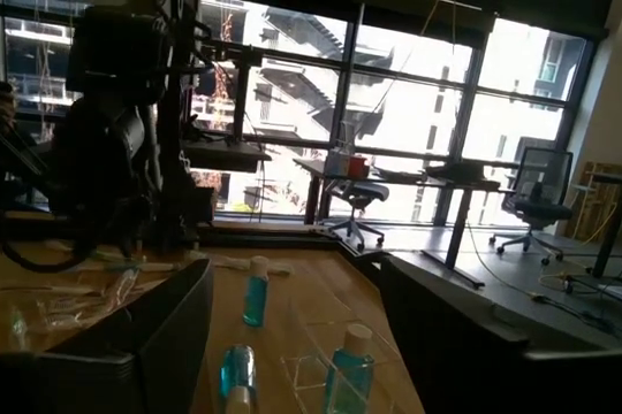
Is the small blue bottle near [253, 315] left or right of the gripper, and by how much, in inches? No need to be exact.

1 in left

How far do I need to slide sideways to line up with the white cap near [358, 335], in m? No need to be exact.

0.07 m right

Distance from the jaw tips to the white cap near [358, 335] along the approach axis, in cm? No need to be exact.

approx. 17 cm

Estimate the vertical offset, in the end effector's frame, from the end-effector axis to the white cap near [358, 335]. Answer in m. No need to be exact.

0.17 m down

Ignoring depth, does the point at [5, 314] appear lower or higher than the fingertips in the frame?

lower

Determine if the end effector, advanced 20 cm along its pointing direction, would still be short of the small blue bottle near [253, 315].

yes

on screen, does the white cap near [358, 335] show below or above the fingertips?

below

